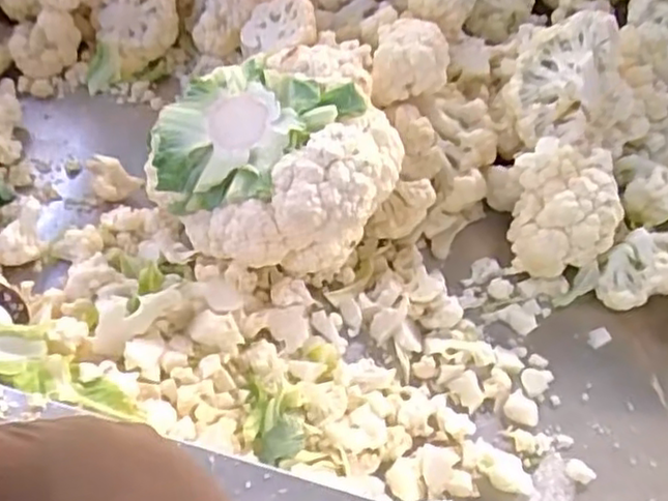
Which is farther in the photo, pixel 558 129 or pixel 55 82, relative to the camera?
pixel 55 82

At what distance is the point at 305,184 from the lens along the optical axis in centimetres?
48.2

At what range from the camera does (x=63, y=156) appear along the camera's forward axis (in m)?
0.643

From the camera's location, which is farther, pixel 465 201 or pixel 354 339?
pixel 465 201

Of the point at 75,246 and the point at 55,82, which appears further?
the point at 55,82

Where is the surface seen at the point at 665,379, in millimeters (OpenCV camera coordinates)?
(271, 106, 588)

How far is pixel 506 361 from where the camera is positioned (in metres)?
0.567

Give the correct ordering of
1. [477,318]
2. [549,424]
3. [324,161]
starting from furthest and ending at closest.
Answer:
1. [477,318]
2. [549,424]
3. [324,161]

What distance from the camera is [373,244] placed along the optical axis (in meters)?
0.619

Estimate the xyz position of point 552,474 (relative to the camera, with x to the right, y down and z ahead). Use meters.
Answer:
(0.158, 0.163, 0.516)

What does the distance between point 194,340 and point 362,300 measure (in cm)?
14.4

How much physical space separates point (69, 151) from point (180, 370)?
267 mm

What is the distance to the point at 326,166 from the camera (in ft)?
1.595

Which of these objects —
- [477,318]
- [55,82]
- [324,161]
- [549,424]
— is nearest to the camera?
[324,161]

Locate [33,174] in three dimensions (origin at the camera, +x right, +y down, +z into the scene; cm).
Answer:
(-27.3, -6.9, 62.5)

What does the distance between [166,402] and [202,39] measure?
0.391m

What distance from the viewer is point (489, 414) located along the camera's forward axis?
1.785 feet

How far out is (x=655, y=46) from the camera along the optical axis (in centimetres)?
73.2

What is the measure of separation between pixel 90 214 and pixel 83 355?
0.162 m

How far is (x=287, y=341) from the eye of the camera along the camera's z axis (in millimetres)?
551

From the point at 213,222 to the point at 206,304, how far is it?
6.5 cm

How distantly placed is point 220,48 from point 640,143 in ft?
1.384

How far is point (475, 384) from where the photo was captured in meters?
0.549
